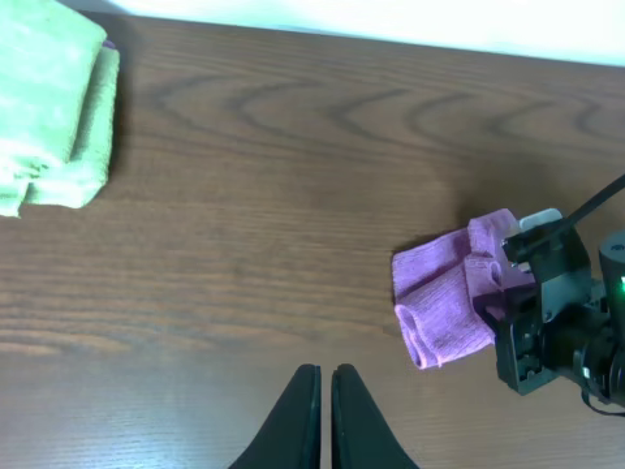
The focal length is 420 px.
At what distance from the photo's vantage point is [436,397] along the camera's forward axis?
43.2 cm

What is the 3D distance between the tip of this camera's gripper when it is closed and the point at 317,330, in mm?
336

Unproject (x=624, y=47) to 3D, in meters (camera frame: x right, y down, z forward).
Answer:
(0.424, -0.254, 0.558)

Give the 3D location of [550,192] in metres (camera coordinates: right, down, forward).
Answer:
(0.295, -0.052, 0.514)

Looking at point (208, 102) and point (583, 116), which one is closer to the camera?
point (208, 102)

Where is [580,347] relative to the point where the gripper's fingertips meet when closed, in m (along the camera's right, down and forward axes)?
(0.182, 0.043, 0.188)

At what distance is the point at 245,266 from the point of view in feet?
1.399

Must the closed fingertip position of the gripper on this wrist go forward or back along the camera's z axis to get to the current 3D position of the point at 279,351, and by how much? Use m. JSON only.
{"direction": "forward", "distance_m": 0.319}

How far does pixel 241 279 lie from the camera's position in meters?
0.423

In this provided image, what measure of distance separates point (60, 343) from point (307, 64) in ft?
1.258

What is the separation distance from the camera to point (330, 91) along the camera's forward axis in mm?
488

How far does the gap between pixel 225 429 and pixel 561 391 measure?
14.32 inches

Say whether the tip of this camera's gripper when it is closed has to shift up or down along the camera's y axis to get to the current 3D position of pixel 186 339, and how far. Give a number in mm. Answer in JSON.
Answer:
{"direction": "down", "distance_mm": 65}

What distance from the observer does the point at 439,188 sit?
48.7cm

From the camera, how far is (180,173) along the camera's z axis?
0.435m

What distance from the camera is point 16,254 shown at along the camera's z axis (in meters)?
0.391

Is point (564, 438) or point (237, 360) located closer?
point (237, 360)

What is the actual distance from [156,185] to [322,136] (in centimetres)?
18.4

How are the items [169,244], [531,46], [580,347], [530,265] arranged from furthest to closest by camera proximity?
[531,46] → [169,244] → [530,265] → [580,347]

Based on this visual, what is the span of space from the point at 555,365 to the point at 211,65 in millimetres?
437

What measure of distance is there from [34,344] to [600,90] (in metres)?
0.733

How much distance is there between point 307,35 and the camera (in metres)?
0.499

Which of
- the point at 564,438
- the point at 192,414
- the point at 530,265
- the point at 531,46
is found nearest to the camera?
the point at 530,265

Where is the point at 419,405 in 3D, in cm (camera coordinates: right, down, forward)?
(11.0, 17.5, 42.7)

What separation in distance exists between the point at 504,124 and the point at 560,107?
0.310 ft

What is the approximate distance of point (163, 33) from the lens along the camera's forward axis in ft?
1.528
